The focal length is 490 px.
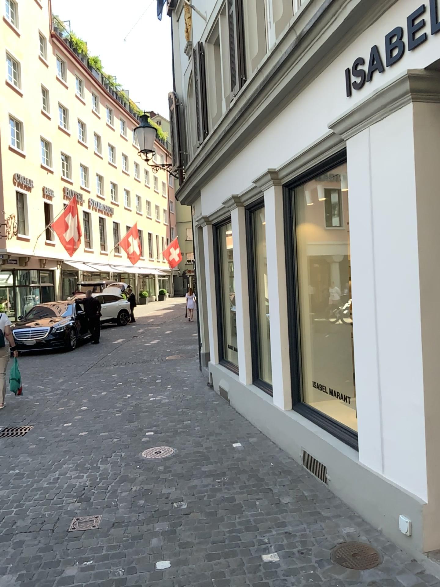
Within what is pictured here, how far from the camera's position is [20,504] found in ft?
12.8

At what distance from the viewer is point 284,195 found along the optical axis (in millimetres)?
4750

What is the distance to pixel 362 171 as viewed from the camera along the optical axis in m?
3.08

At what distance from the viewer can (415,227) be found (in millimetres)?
2656

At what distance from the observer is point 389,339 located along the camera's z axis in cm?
297

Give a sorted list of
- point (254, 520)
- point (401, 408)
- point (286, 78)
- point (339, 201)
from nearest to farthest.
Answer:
point (401, 408) → point (254, 520) → point (286, 78) → point (339, 201)

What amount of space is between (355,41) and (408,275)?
1571 millimetres

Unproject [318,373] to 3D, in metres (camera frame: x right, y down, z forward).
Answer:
(0.97, 0.81, 4.87)

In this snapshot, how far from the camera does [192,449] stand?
4895 mm

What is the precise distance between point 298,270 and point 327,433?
1.62 meters

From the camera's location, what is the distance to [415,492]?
2734mm

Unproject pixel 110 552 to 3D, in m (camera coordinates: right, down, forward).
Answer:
(-0.70, 1.64, 3.08)

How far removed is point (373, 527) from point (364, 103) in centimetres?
266

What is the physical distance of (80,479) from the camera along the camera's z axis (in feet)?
14.1

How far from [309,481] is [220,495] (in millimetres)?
736

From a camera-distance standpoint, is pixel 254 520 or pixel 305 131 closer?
pixel 254 520

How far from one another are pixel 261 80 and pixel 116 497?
3.74 metres

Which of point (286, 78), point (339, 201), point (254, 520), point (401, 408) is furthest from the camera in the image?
point (339, 201)

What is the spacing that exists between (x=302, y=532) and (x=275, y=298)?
2.27m

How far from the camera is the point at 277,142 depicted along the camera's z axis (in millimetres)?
4508

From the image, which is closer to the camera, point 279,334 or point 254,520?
point 254,520

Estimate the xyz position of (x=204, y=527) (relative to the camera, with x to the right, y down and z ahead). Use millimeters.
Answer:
(-114, 1582, 3295)

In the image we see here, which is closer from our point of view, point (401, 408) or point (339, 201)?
point (401, 408)
